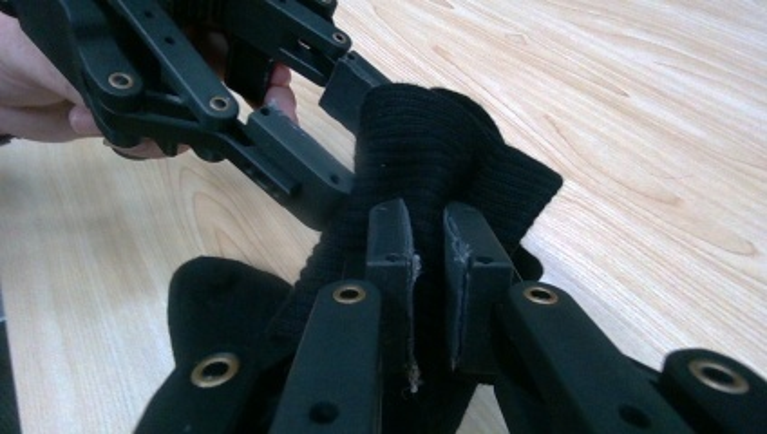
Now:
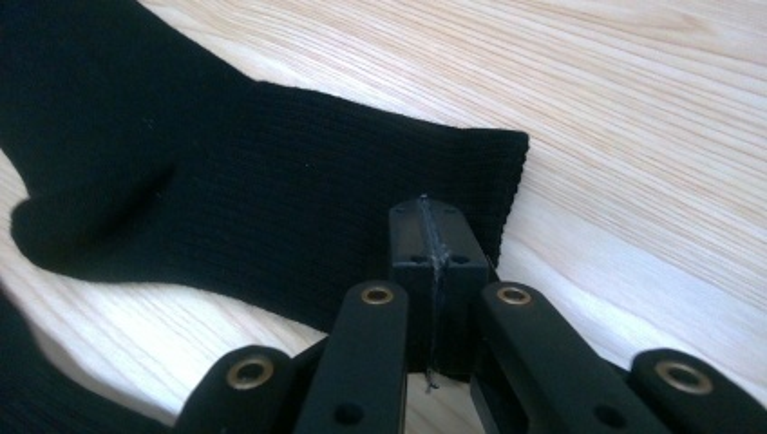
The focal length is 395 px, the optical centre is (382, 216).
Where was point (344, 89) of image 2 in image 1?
[628, 343]
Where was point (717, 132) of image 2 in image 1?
out of view
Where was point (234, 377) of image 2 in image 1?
on the gripper
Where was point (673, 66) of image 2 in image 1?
out of view
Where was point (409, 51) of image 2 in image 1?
[683, 324]
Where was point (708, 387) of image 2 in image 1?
on the gripper
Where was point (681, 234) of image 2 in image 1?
out of view
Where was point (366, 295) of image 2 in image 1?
on the gripper
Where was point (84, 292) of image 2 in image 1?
out of view
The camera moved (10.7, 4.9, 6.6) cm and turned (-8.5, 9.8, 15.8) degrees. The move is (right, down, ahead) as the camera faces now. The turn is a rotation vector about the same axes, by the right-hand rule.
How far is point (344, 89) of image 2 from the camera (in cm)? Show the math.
Same point in image 1: (628, 343)
Lens distortion: small
Without the rotation = (628, 343) rotated by (8.5, -9.8, -15.8) degrees = (553, 219)
Shift in x = 553 − 344 = 209 px
Pixels from centre = 553 − 382 = 171 px
Depth = (focal length × move right − pixels from centre × move ahead) / shift = (395 × 10.7 − 171 × 6.6) / 209 = (4226.5 − 1128.6) / 209 = 3097.9 / 209 = 14.8 cm
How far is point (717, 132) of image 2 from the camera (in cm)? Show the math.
Same point in image 1: out of view, so can't triangulate
Depth by eye ≈ 12.6 cm
